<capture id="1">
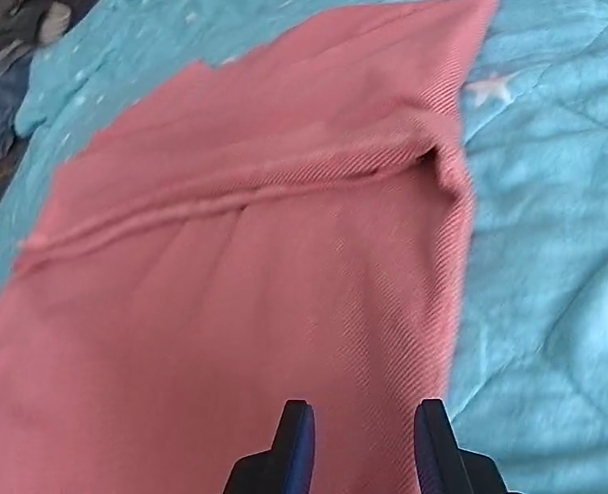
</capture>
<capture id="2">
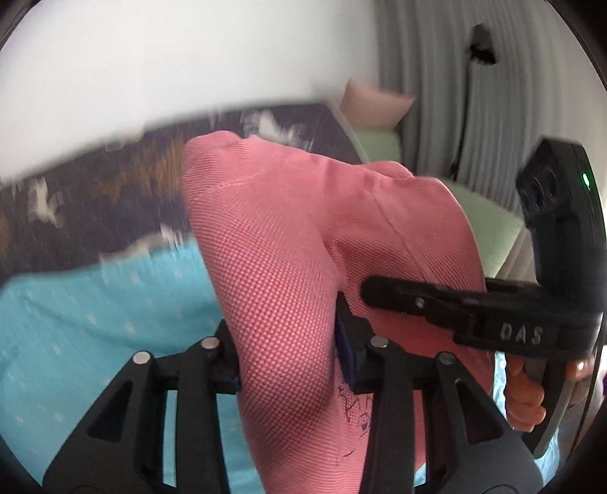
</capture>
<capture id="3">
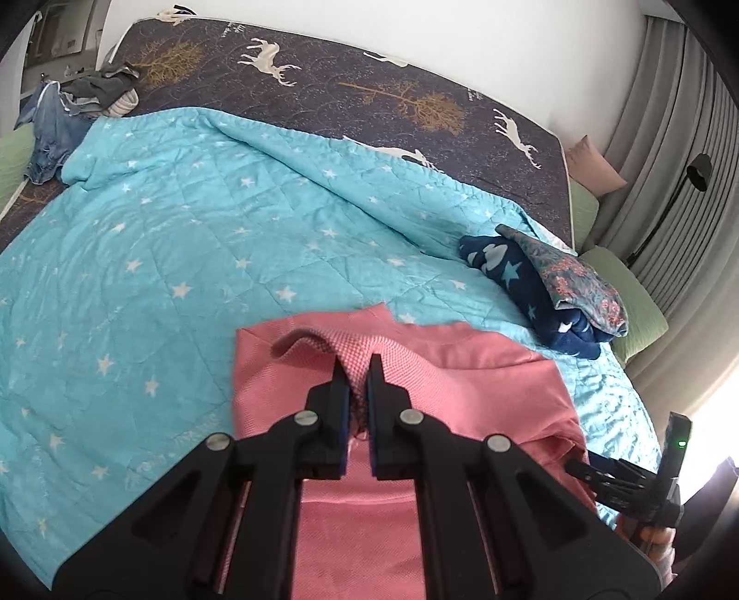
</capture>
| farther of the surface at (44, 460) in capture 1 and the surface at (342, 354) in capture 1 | surface at (44, 460) in capture 1 |
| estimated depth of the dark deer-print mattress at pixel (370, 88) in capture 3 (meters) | 0.75 |
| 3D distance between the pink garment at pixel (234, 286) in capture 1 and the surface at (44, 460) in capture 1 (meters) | 0.14 |
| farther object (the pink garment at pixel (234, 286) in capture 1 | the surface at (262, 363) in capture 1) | pink garment at pixel (234, 286) in capture 1 |
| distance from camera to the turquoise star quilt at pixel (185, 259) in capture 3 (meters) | 0.31 |
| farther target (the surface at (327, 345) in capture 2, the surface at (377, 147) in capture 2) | surface at (377, 147) in capture 2 |
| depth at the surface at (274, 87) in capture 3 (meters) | 0.67 |
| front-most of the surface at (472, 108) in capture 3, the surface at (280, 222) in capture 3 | surface at (280, 222) in capture 3 |
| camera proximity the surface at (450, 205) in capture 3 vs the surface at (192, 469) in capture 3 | surface at (192, 469) in capture 3 |
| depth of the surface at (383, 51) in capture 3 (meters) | 0.79 |
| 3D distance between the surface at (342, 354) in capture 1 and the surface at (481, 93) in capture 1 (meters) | 0.14 |
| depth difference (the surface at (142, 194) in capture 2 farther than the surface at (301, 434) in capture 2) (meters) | 0.55 |
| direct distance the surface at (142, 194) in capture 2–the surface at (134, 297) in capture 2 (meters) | 0.34 |
